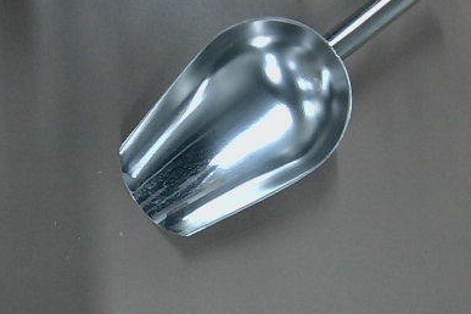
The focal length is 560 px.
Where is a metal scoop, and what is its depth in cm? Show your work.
Location: (253, 115)
Endpoints: (255, 20), (347, 120)
Size in the image = sqrt((347 - 255)**2 + (120 - 20)**2) = 136 px
True size ~ 8.0 cm
Distance from the camera = focal length * true size / size in the image = 560 * 8.0 / 136 = 32.9 cm
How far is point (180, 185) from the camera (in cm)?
35.1
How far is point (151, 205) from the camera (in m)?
0.358
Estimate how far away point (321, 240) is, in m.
0.366
